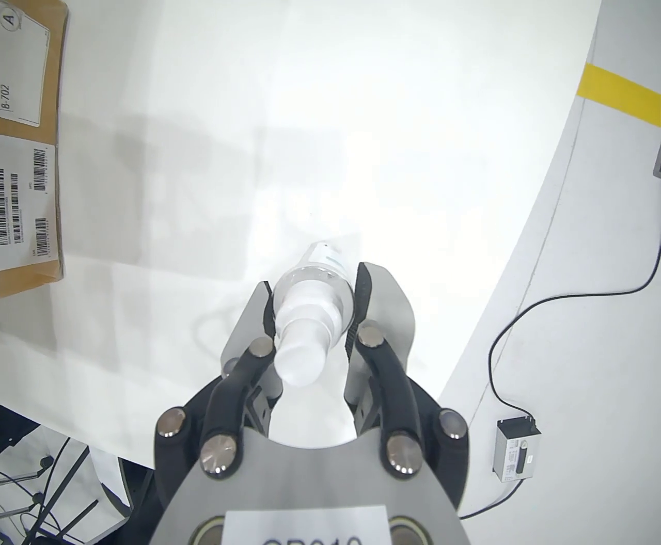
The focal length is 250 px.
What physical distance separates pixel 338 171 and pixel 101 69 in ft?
0.67

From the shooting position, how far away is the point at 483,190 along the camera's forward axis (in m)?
0.18

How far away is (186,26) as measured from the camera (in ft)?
0.55

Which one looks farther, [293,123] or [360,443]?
[293,123]

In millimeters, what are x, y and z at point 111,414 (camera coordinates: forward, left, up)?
(268, 236, -159)

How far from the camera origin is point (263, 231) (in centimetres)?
20.5

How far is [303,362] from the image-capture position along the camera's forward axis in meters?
0.07

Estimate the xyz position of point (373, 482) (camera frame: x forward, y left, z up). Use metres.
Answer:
(0.055, -0.011, -0.047)

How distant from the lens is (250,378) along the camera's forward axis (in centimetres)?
7.4

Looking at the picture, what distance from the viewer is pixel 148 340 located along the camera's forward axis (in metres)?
0.24

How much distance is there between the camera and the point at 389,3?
0.519ft

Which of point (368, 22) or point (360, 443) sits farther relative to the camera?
point (368, 22)

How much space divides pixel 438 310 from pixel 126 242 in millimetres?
276

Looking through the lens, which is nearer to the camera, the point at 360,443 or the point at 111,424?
the point at 360,443

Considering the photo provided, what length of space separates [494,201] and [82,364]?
421 millimetres

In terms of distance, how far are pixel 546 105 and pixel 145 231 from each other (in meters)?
0.33

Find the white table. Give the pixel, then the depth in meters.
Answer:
[206,155], 0.192 meters

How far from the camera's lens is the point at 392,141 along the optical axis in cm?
18.1
